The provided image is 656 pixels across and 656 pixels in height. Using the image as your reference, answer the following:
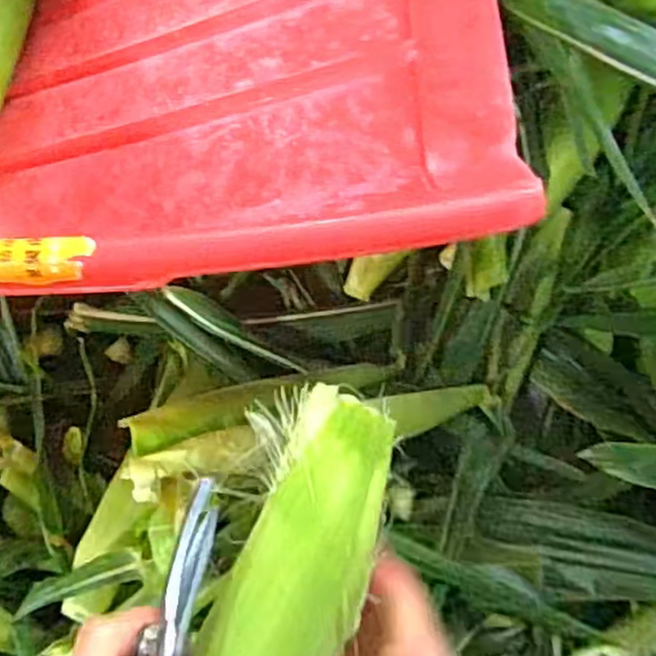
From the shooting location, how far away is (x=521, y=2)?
40.8 cm

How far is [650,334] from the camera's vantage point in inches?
21.60

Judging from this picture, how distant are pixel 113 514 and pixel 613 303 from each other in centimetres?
37.2

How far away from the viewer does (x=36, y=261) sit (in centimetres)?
32.1

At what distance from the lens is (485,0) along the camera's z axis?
0.410 meters

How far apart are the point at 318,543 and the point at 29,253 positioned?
18.0 cm

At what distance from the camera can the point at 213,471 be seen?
43.4cm

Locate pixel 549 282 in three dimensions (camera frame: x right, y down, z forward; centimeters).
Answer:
(14.9, -3.9, 53.2)

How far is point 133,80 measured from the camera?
1.691 ft

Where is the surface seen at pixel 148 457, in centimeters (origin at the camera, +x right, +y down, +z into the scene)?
(-11.5, 7.7, 44.8)

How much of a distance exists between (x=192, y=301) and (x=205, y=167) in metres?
0.108

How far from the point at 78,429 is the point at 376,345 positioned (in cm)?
23.3

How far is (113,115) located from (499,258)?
30.3 centimetres

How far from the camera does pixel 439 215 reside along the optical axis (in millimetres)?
363

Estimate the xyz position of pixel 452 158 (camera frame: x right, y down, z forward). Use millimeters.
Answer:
(67, -98, 399)

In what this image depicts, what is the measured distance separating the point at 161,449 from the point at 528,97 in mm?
332

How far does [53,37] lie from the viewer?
1.840 ft

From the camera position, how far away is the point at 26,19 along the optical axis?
55.6 centimetres
